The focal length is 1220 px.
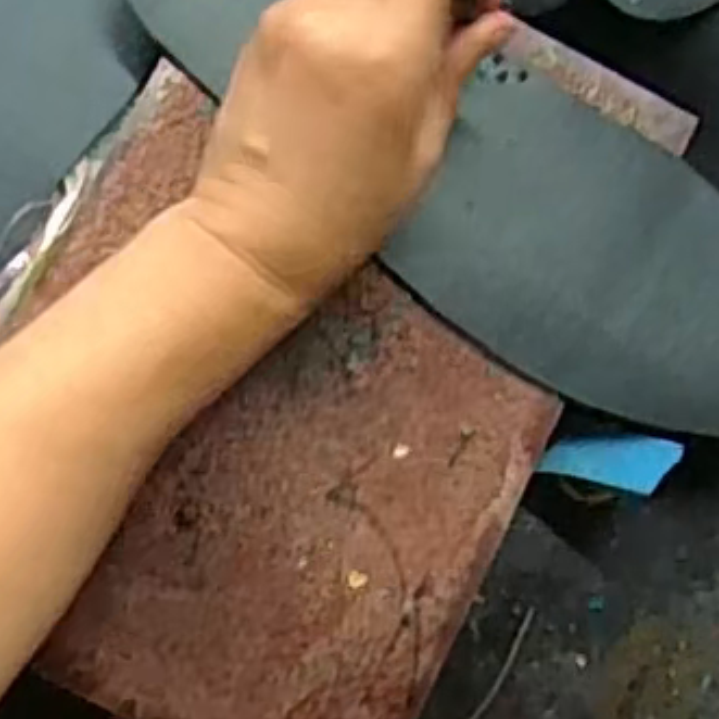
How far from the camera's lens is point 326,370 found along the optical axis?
41.7cm

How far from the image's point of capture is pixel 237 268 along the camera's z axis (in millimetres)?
351

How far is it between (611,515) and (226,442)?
15.4cm

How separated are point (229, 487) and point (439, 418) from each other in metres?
0.076

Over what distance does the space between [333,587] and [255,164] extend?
14.3cm

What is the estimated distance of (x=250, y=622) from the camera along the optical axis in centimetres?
40.1

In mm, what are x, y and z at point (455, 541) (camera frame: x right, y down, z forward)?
(32, 62, 416)

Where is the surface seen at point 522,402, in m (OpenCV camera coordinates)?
(0.056, 0.015, 0.426)

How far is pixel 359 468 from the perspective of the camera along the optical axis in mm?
414

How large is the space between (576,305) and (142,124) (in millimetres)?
164

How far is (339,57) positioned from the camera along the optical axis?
346 mm

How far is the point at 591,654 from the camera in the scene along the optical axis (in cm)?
45.8

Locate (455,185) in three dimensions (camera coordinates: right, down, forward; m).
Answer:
(0.034, -0.061, 0.434)

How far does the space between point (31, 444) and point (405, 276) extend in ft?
0.517

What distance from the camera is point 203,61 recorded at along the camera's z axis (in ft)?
1.394

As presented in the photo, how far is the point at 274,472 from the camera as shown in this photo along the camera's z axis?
409 mm

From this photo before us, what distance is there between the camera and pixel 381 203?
0.364 meters

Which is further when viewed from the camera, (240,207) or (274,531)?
(274,531)

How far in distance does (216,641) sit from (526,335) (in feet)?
0.492

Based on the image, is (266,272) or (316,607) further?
(316,607)

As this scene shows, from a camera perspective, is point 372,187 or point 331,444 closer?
point 372,187
